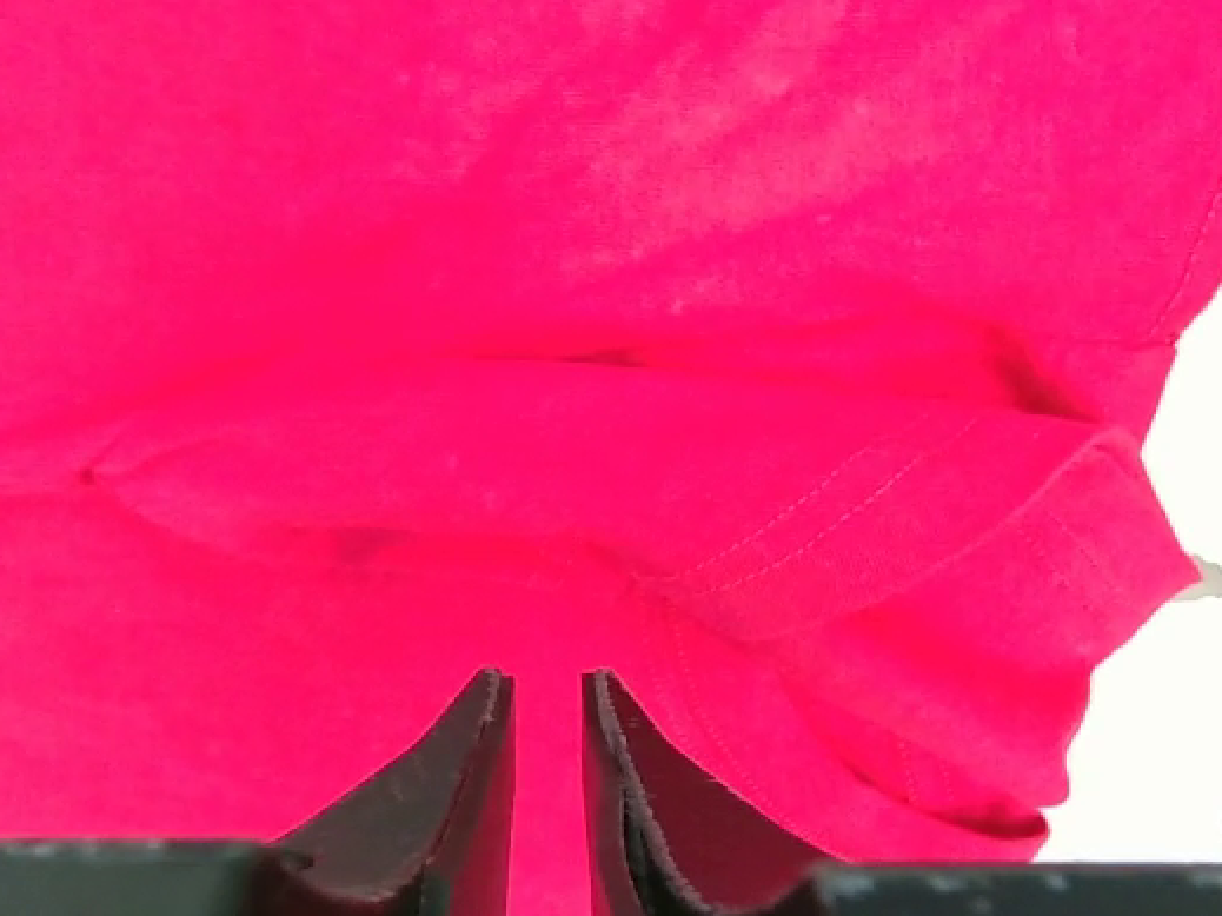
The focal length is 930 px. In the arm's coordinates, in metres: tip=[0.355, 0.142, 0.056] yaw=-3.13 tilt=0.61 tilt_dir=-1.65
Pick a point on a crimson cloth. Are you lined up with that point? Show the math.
Crimson cloth: pixel (269, 366)
Spot straight below the gripper: (534, 612)
Error right in the image: about -0.047 m
Error up in the image: about 0.050 m
Image right, in the arm's axes = (cos(yaw), sin(yaw)) = (cos(-3.13), sin(-3.13)) = (-1.000, -0.012)
Image up, in the arm's axes = (-sin(yaw), cos(yaw)) = (0.012, -1.000)
Move = error right * image right + error up * image up = -0.047 * (-1.000, -0.012) + 0.050 * (0.012, -1.000) = (0.048, -0.049) m
Target = tip + move = (0.355, 0.142) + (0.048, -0.049) = (0.403, 0.093) m
Length of the move = sqrt(0.048^2 + (-0.049)^2) = 0.069 m
Lined up (within 0.02 m)? 0.069 >= 0.02, so no
